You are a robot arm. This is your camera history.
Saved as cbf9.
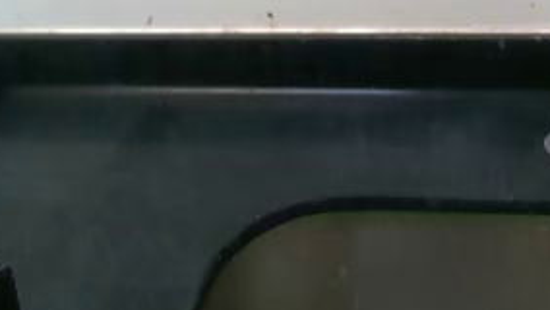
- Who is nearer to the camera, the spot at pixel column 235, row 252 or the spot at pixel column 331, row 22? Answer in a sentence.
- Comparing the spot at pixel column 235, row 252 with the spot at pixel column 331, row 22, the nearer to the camera is the spot at pixel column 235, row 252.
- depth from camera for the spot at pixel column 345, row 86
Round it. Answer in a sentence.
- Measured from the camera, the spot at pixel column 345, row 86 is 46 cm away.
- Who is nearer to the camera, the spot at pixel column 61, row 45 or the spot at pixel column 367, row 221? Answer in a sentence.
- The spot at pixel column 61, row 45 and the spot at pixel column 367, row 221 differ in depth, and the closer of them is the spot at pixel column 367, row 221.
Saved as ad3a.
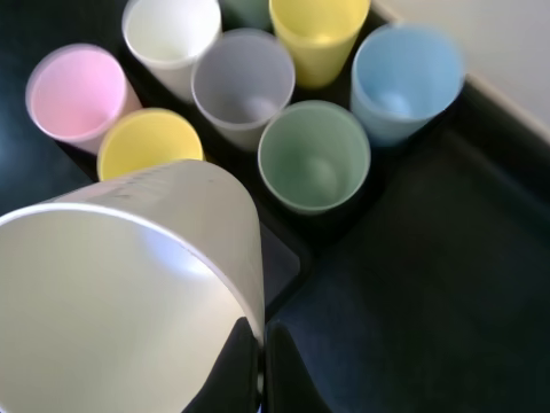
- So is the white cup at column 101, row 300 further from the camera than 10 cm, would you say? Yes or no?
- Yes.
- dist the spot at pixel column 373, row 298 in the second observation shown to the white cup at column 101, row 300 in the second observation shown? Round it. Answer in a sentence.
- The white cup at column 101, row 300 in the second observation shown lies at a distance from the spot at pixel column 373, row 298 in the second observation shown of about 26 cm.
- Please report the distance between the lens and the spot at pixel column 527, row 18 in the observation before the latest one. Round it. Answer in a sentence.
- The camera's distance to the spot at pixel column 527, row 18 in the observation before the latest one comes out to 43 cm.
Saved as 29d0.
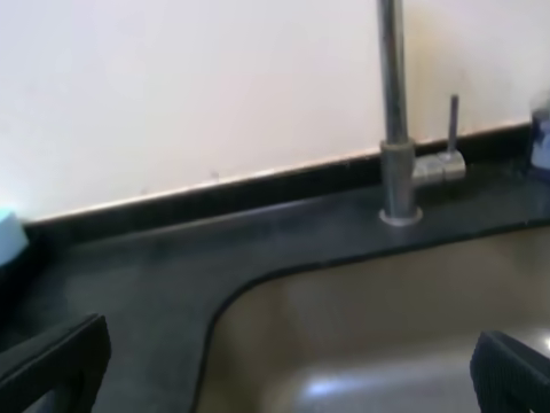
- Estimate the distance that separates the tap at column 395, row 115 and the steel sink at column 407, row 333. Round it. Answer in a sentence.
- The Euclidean distance from the tap at column 395, row 115 to the steel sink at column 407, row 333 measures 23 cm.
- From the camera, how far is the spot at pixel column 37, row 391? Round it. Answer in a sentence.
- The camera sees the spot at pixel column 37, row 391 at a depth of 7 cm.
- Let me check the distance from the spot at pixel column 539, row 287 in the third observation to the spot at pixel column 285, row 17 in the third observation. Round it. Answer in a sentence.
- The direct distance between the spot at pixel column 539, row 287 in the third observation and the spot at pixel column 285, row 17 in the third observation works out to 39 cm.
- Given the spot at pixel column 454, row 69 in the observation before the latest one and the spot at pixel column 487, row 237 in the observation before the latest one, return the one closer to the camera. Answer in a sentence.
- Measured from the camera, the closer of the spot at pixel column 454, row 69 in the observation before the latest one and the spot at pixel column 487, row 237 in the observation before the latest one is the spot at pixel column 454, row 69 in the observation before the latest one.
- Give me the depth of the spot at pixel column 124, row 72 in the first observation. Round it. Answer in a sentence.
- The distance between the lens and the spot at pixel column 124, row 72 in the first observation is 48 cm.
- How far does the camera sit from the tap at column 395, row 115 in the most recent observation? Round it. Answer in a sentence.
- Seen from the camera, the tap at column 395, row 115 in the most recent observation lies at a depth of 36 cm.
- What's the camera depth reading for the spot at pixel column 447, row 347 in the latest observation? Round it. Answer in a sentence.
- The picture puts the spot at pixel column 447, row 347 in the latest observation at a depth of 40 cm.
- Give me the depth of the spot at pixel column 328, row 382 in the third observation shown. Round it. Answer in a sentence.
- The z-distance from the camera to the spot at pixel column 328, row 382 in the third observation shown is 39 cm.
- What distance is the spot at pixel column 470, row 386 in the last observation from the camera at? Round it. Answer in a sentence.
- In camera coordinates, the spot at pixel column 470, row 386 in the last observation has a depth of 36 cm.
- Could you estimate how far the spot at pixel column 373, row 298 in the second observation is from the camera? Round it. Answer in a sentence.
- The camera's distance to the spot at pixel column 373, row 298 in the second observation comes out to 34 cm.
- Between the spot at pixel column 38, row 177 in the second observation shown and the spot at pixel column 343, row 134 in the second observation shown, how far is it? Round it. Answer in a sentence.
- The real-world distance between the spot at pixel column 343, row 134 in the second observation shown and the spot at pixel column 38, row 177 in the second observation shown is approximately 31 cm.
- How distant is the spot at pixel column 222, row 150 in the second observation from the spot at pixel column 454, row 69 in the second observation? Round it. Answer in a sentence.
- The segment joining the spot at pixel column 454, row 69 in the second observation and the spot at pixel column 222, row 150 in the second observation has a length of 20 cm.
